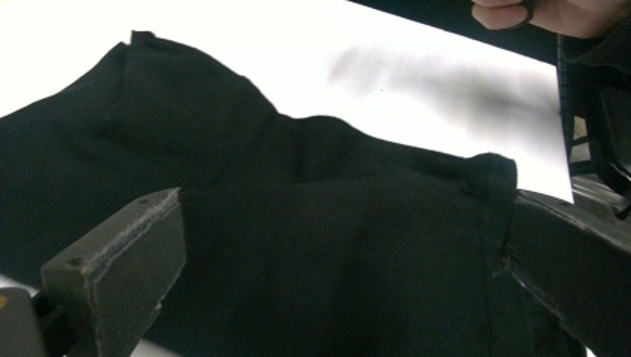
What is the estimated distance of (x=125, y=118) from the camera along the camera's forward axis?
0.208m

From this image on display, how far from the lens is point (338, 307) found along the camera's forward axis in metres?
0.165

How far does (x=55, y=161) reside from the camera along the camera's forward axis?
7.59 inches

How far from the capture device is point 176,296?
0.513 feet

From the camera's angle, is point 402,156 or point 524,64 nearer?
point 402,156

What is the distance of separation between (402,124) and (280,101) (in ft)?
0.332

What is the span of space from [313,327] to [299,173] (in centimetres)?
9.6

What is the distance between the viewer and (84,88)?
217 mm

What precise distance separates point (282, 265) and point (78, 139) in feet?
0.502

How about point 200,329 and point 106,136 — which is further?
point 106,136

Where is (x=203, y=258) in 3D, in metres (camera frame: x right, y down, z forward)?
(-0.059, 0.041, 0.168)

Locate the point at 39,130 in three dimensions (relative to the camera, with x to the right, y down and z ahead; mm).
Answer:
(-174, -31, 201)

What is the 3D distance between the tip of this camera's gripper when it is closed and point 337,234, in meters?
0.074

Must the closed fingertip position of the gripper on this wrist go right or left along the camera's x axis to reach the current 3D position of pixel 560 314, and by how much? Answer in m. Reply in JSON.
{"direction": "right", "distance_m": 0.047}

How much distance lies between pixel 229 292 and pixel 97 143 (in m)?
0.129

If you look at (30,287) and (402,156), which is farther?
(402,156)

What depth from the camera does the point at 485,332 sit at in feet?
0.552

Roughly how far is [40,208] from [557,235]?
0.229 m

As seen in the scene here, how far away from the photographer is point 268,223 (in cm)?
18.3

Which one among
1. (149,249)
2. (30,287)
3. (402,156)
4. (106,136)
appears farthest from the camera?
(402,156)

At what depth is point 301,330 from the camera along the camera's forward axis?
155mm

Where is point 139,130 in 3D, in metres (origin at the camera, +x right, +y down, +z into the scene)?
(-0.112, -0.031, 0.204)

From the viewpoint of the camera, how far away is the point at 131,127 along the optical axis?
205 millimetres

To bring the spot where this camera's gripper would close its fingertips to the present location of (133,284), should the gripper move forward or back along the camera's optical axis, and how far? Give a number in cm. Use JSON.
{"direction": "back", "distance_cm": 4.8}

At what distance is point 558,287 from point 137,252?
0.094m

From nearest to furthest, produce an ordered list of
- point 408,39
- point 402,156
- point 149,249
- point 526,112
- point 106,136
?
1. point 149,249
2. point 106,136
3. point 402,156
4. point 526,112
5. point 408,39

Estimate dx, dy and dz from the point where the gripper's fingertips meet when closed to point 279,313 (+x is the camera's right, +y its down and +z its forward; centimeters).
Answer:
(-2.8, 5.9, 4.5)
